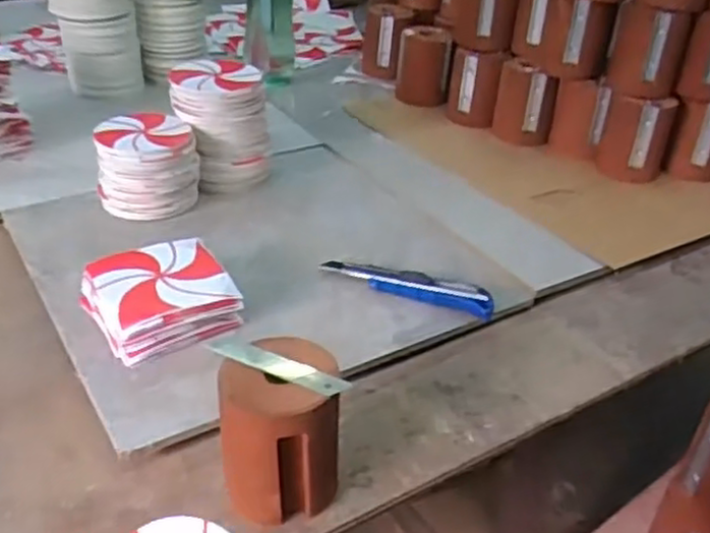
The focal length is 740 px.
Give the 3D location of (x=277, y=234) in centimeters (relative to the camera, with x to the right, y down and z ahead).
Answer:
(-8.1, -3.4, 77.1)

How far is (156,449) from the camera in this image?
52.9 centimetres

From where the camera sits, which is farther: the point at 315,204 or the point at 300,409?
the point at 315,204

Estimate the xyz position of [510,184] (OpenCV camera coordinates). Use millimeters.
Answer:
(200, -106, 952)

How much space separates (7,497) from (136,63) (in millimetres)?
725

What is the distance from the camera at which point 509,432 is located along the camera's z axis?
57.1 centimetres

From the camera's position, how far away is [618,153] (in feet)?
3.056

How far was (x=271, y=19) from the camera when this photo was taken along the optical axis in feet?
3.479

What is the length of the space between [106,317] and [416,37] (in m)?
0.672

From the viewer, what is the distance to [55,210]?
79.6 centimetres

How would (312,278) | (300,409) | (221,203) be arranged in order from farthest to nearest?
(221,203) > (312,278) > (300,409)

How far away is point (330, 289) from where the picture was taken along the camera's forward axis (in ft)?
2.312

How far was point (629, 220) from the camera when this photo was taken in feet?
3.467

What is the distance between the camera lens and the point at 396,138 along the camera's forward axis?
3.360ft

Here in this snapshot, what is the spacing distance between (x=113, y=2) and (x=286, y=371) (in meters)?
0.738

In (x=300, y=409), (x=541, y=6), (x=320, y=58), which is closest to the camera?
(x=300, y=409)

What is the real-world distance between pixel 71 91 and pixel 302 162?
38.9 cm

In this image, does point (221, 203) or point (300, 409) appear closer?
point (300, 409)

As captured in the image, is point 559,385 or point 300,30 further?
point 300,30

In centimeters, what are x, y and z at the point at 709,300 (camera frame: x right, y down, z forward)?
(34.7, 3.3, 72.3)

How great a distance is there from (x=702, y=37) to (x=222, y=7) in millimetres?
910

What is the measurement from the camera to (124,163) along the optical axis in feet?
2.476

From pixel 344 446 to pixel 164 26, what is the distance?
2.430ft
